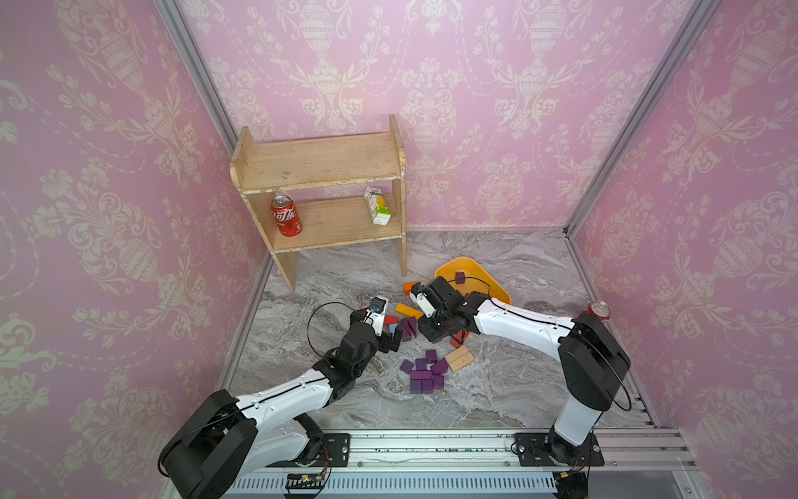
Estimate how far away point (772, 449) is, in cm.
58.6
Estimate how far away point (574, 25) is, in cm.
73.7
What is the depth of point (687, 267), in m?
0.76
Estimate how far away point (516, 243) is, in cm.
119.1
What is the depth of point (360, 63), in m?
0.81
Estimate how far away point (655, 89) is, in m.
0.81
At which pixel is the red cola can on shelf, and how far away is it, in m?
(283, 211), 0.840 m
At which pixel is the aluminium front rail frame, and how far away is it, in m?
(383, 465), 0.741 m
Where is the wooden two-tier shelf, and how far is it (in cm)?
(326, 222), 95.9 cm
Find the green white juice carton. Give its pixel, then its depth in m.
(377, 205), 0.924 m
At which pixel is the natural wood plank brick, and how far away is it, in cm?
(457, 359), 88.3 cm
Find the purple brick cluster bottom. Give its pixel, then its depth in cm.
(427, 377), 85.6 cm
